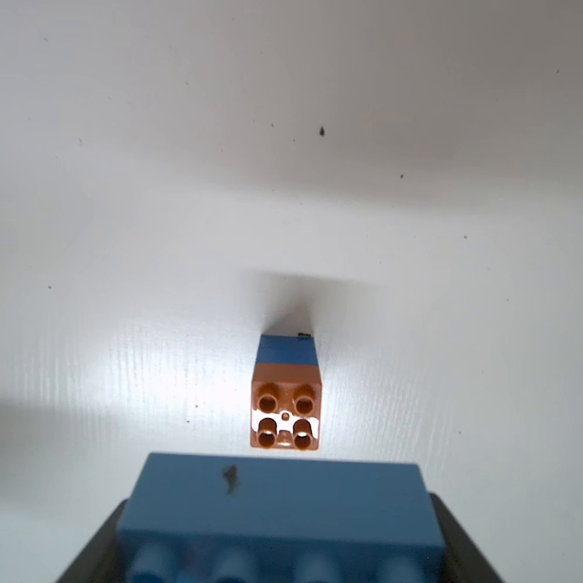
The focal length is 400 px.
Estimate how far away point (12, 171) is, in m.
0.213
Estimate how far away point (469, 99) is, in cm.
20.3
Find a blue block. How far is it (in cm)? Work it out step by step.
Pixel: (295, 550)
Endpoints: (121, 550), (441, 564)
Apparent size = √((441 − 121)² + (564 − 550)²) = 320 px
Physical size ≈ 6.1 cm
Distance = focal length × physical size ÷ apparent size = 400 × 6.1 ÷ 320 = 7.6 cm
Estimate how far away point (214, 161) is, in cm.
21.1
